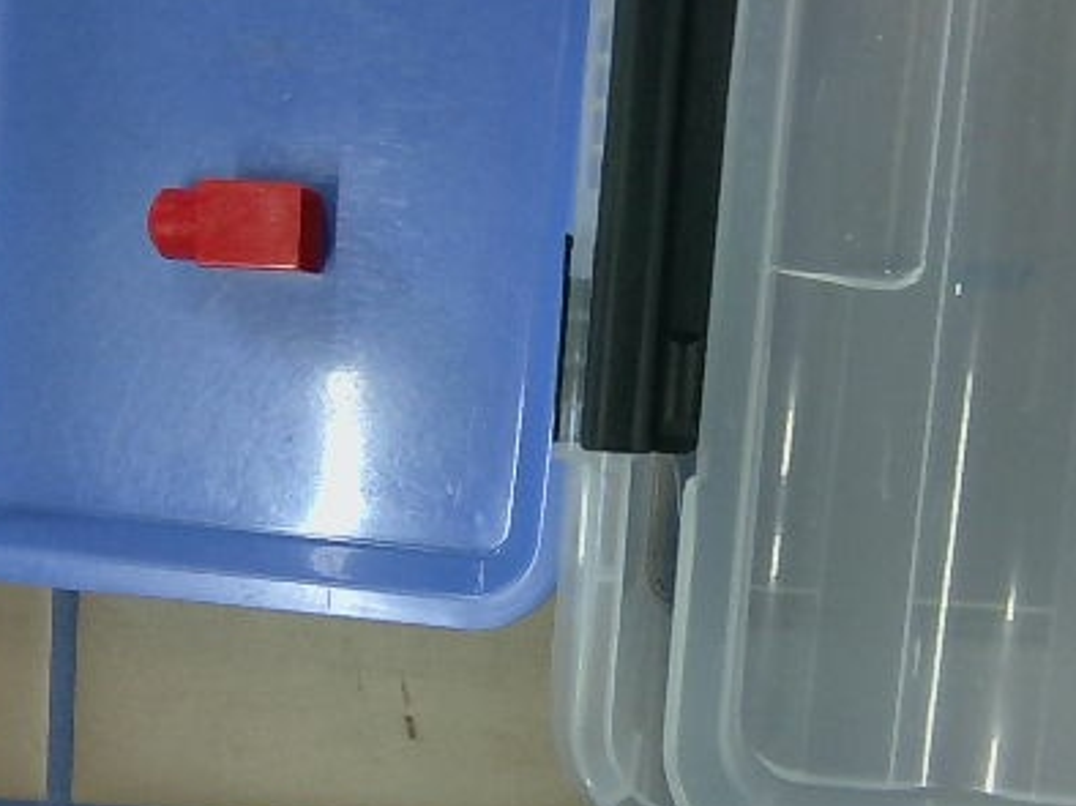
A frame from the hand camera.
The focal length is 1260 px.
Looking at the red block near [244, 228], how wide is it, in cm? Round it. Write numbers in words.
Three centimetres.
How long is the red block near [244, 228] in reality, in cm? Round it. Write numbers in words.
Six centimetres.
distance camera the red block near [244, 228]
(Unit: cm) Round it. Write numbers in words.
Forty-six centimetres.
